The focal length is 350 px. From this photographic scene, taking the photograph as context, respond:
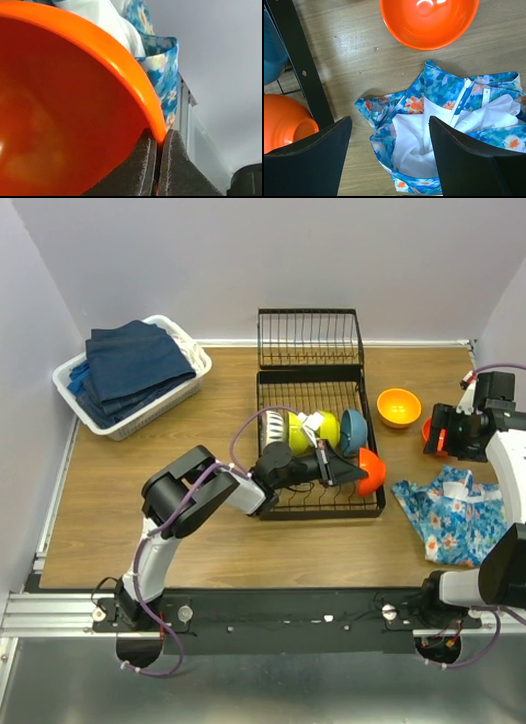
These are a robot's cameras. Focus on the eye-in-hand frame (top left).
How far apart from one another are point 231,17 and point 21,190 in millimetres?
464

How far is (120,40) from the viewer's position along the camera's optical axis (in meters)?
0.358

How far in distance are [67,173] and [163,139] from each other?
0.245 feet

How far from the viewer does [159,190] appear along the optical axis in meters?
0.086

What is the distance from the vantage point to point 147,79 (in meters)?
0.138

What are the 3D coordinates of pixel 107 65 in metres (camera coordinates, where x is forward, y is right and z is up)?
(0.121, -0.008, 0.011)

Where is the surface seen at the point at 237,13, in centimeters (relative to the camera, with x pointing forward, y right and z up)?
(54.9, 17.1, 13.7)

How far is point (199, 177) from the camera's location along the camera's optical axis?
0.306ft

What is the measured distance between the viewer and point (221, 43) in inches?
23.16

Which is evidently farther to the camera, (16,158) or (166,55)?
(166,55)

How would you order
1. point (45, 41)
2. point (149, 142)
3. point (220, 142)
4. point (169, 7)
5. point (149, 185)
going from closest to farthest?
point (149, 185) → point (149, 142) → point (45, 41) → point (169, 7) → point (220, 142)

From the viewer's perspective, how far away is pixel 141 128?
0.502ft

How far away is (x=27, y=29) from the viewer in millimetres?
149

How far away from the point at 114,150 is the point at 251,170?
0.859 ft

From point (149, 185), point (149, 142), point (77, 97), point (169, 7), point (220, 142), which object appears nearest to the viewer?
point (149, 185)

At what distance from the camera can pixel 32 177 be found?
0.188 m

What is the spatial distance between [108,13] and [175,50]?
8.5 cm

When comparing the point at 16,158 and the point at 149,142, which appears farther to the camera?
the point at 16,158

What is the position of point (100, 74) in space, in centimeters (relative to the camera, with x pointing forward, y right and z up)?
(15.9, -1.3, 1.1)

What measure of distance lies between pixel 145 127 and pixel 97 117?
0.114 feet

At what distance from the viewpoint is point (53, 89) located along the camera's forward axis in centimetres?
17.9

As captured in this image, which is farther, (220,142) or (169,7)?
(220,142)

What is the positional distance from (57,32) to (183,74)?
0.536 m
